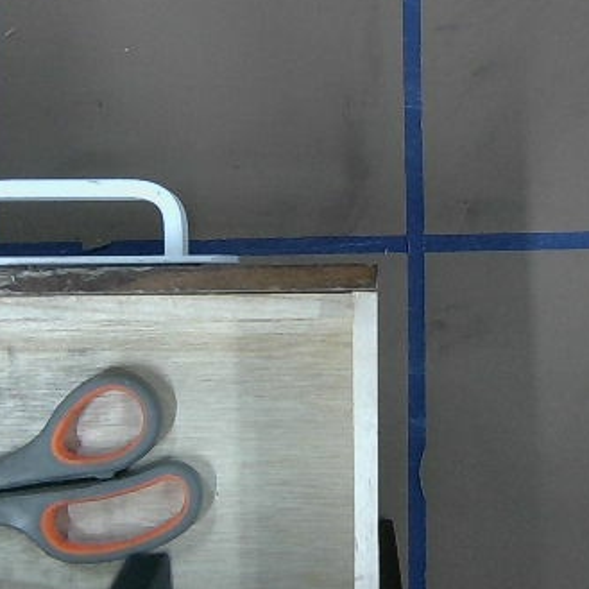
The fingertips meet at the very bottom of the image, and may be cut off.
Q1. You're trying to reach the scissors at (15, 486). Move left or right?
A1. Left.

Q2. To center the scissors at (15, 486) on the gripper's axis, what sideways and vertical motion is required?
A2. 162mm to the left and 58mm down.

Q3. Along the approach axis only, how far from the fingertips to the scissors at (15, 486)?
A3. Around 196mm.

